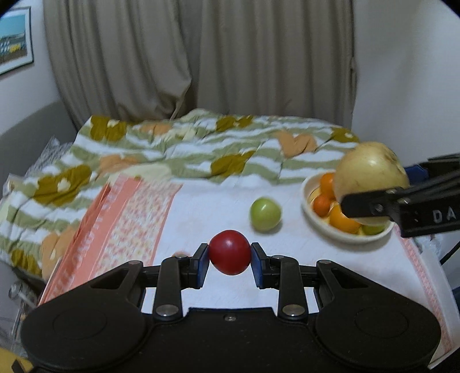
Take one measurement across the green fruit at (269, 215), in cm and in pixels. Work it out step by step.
Physical size: about 5.4 cm
Opposite edges: (249, 215), (281, 215)
Apparent size = 281 - 249 = 32 px
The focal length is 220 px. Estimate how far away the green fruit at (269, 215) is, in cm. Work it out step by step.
Distance from the camera = focal length * physical size / apparent size = 220 * 5.4 / 32 = 37.1 cm
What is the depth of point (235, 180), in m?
0.747
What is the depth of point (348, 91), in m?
1.144
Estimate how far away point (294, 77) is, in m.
1.232
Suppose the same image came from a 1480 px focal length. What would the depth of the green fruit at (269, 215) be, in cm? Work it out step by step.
Distance from the camera = focal length * physical size / apparent size = 1480 * 5.4 / 32 = 249.8 cm
